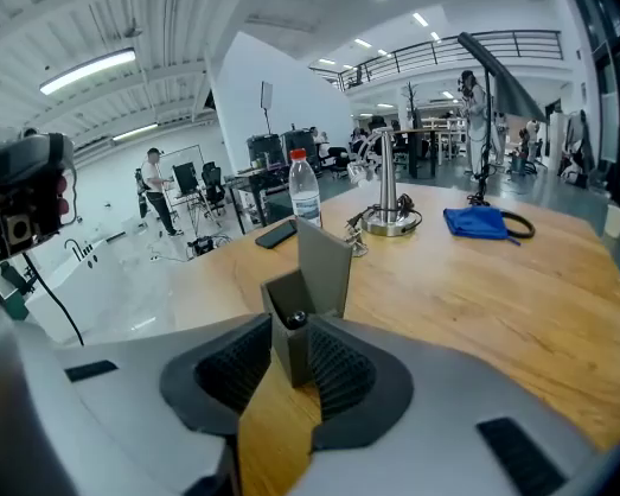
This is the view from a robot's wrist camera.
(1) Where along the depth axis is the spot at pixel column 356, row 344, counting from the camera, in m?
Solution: 0.073 m
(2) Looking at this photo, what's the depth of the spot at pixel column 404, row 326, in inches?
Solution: 9.2 in
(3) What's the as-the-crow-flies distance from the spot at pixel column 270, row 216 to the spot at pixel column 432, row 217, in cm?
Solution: 177.3 cm
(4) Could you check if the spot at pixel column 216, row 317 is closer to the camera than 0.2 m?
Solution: No
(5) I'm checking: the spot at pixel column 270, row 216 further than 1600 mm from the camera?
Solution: Yes
